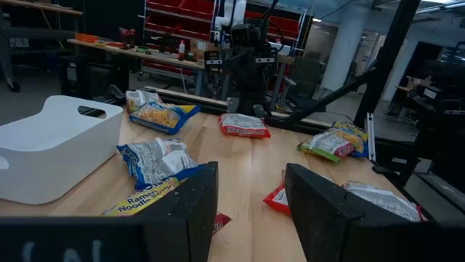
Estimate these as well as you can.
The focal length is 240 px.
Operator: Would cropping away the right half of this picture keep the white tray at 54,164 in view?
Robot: yes
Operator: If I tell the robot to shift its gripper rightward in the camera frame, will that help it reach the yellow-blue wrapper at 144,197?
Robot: no
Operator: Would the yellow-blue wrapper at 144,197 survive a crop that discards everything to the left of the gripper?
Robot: no
